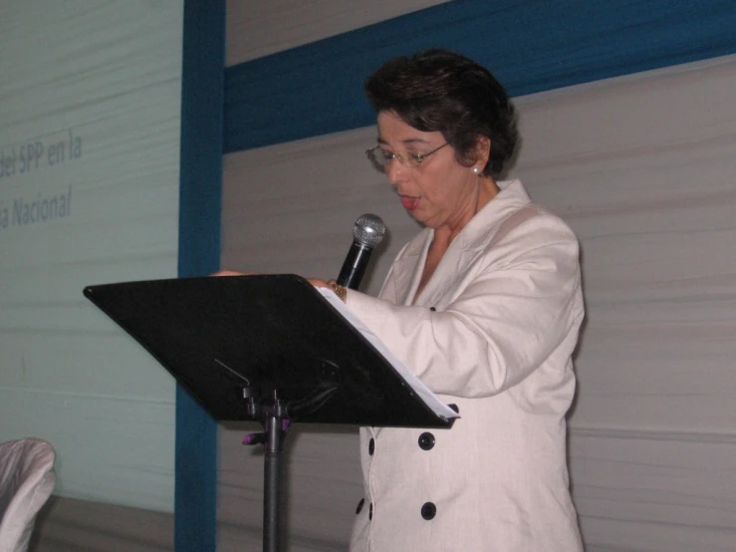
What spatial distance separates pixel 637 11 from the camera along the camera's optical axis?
2.28m

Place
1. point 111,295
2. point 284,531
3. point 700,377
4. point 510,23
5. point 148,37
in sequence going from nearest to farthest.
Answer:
point 111,295 → point 700,377 → point 510,23 → point 284,531 → point 148,37

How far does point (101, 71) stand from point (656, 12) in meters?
2.43

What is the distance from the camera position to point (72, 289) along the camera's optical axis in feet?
12.5

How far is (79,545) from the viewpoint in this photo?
3.80 meters

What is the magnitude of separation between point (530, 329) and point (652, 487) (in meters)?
0.91

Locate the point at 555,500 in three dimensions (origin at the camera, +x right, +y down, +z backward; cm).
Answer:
(33, 39, -159)

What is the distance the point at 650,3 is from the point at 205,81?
1.78m

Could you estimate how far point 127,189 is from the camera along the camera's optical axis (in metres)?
3.67

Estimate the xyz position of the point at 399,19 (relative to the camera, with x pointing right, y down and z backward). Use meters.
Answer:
(0.10, -0.79, -2.82)

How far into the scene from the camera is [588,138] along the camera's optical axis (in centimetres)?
237

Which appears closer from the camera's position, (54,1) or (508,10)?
(508,10)

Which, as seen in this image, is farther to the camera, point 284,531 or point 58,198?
point 58,198

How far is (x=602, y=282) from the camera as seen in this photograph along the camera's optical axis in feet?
7.60

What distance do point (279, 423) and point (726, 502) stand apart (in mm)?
1175

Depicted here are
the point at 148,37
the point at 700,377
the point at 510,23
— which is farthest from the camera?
the point at 148,37

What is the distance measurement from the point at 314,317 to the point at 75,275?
288cm

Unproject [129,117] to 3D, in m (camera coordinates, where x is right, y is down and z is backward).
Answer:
(-0.97, -0.65, -3.71)

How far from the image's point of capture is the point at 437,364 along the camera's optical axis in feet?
4.48

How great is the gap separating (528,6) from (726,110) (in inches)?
25.9

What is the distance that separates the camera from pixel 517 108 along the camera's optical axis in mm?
2531

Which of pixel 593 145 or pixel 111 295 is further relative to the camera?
pixel 593 145

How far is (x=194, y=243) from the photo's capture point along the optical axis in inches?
135
